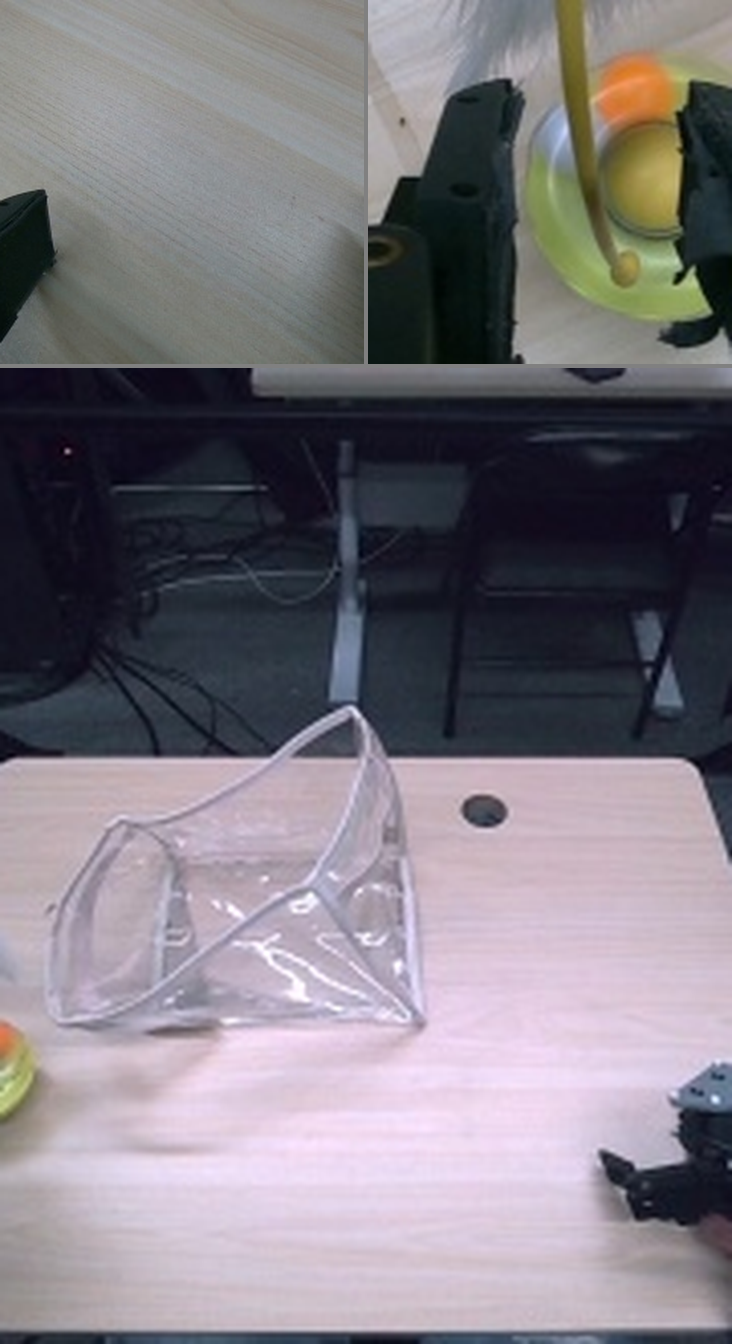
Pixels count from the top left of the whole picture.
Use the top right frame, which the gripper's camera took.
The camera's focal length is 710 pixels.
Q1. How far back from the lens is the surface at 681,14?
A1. 0.284 meters

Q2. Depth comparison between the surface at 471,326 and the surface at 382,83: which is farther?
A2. the surface at 382,83

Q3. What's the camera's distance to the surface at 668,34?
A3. 0.284 meters

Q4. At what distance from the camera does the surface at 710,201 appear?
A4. 0.092 meters

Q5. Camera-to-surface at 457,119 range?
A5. 0.098 meters

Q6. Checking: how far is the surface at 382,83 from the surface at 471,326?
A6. 0.226 meters

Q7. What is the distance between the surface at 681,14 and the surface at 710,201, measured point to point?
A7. 0.207 meters

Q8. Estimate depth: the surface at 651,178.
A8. 0.222 meters

